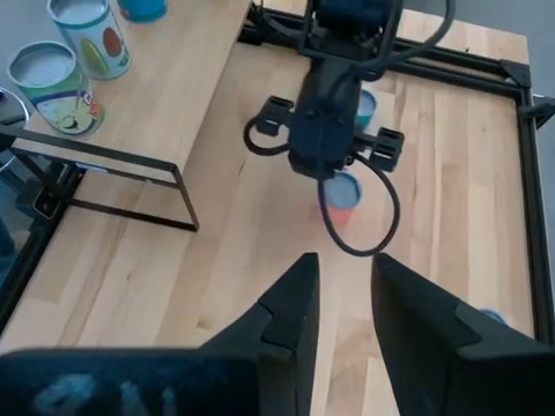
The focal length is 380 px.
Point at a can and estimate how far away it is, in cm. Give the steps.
Location: (45, 74)
Endpoints: (36, 108), (80, 70)
Size in the image = √((80 − 36)² + (108 − 70)²) = 58 px
Actual size ≈ 6.0 cm
Depth = focal length × actual size ÷ size in the image = 380 × 6.0 ÷ 58 = 39.3 cm
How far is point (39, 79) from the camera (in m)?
0.372
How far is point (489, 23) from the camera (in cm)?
219.6
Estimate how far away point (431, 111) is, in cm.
70.9
